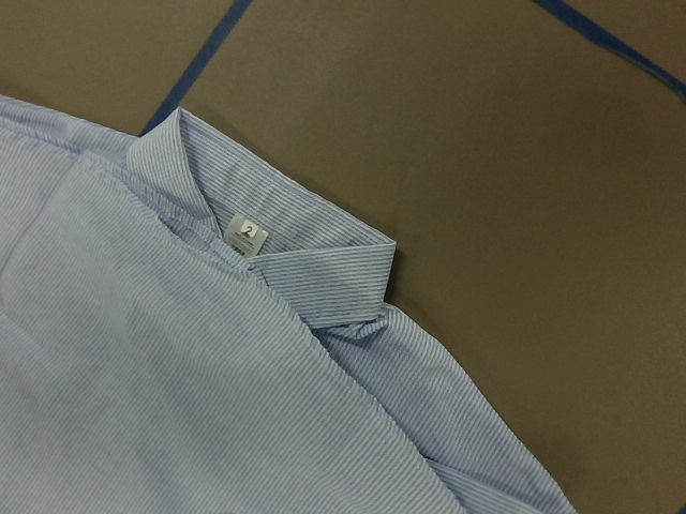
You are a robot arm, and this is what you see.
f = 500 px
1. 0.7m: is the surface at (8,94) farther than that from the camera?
no
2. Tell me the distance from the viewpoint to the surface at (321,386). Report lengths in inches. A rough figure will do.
Around 11in.
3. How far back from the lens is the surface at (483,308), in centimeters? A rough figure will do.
29cm, roughly.
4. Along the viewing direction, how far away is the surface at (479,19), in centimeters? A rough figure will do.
Around 30cm.
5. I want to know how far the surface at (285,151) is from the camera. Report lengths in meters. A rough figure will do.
About 0.31m from the camera.
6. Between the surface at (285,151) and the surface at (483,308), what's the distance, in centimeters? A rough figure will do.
About 16cm.
